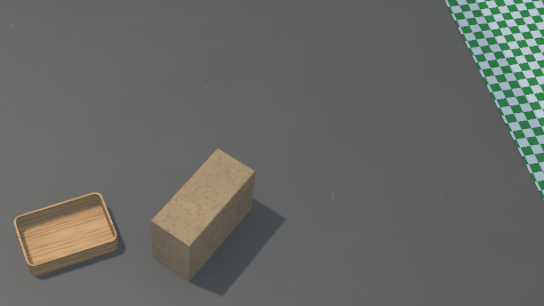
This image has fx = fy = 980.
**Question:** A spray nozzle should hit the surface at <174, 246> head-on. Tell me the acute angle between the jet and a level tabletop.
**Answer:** 0°.

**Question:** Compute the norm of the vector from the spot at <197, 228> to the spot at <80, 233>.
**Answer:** 0.116 m.

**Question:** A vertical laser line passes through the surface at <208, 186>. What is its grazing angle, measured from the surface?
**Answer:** 90°.

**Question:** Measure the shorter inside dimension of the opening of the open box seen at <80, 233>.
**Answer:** 0.047 m.

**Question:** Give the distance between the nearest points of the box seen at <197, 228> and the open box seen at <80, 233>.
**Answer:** 0.031 m.

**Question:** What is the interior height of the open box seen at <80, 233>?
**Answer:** 0.015 m.

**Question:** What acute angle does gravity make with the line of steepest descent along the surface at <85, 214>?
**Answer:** 89°.

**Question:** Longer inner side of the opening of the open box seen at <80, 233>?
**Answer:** 0.073 m.

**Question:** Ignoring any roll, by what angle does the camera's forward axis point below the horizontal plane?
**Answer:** 54°.

